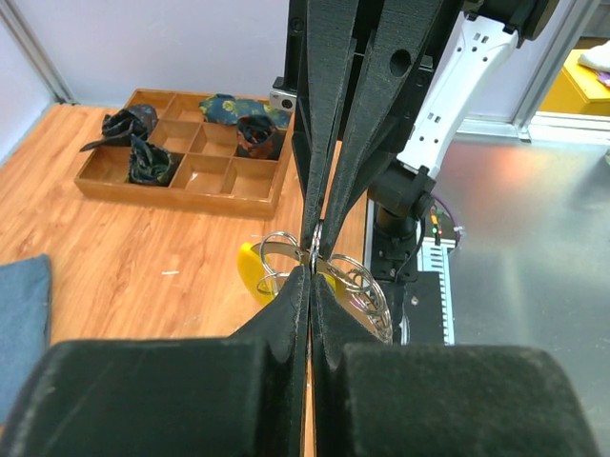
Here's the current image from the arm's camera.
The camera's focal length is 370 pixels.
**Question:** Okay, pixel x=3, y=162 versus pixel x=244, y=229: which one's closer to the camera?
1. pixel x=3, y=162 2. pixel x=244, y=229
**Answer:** 2.

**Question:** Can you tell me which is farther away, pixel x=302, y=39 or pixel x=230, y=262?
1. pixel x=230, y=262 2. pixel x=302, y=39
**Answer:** 1.

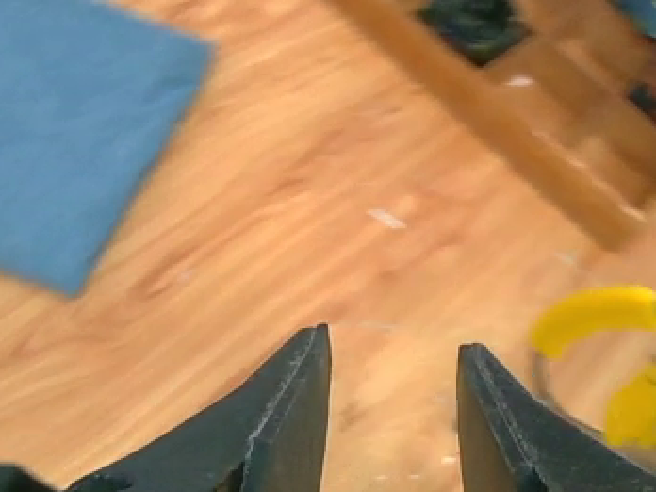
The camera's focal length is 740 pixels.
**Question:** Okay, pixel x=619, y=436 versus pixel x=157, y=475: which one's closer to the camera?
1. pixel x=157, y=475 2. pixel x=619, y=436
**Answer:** 1.

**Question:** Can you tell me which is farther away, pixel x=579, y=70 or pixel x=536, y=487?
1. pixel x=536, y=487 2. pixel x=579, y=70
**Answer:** 2.

